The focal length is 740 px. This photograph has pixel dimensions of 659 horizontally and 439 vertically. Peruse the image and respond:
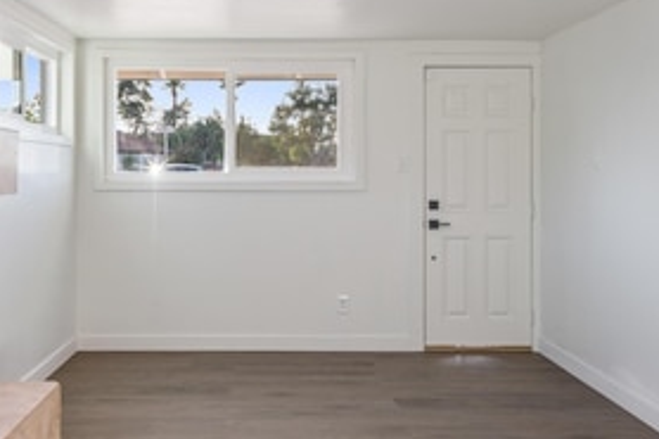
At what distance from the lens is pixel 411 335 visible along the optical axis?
561cm

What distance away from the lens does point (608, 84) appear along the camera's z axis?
14.8 feet

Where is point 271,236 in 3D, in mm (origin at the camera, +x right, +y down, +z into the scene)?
(-442, 113, 5466)

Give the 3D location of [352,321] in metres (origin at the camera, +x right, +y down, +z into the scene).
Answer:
(0.15, 0.74, 5.57)

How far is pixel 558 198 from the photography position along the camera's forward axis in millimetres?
5292

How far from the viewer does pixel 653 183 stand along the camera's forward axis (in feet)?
13.2

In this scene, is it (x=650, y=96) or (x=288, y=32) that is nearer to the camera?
(x=650, y=96)

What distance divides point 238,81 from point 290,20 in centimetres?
100

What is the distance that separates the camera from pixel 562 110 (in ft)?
17.0

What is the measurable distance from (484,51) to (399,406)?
2674mm

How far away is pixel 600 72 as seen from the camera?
4.60 m

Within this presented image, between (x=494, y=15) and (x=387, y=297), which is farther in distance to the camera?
(x=387, y=297)

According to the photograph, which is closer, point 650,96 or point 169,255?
point 650,96

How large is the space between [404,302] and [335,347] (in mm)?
606

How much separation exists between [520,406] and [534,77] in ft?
8.01

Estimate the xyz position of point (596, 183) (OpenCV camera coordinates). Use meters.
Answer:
(1.62, -0.23, 4.72)

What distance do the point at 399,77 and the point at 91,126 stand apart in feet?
7.51

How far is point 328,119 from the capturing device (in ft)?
18.3

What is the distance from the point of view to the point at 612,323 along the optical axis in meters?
4.55

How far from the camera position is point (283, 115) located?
5.53 meters

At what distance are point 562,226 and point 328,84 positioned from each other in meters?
1.94
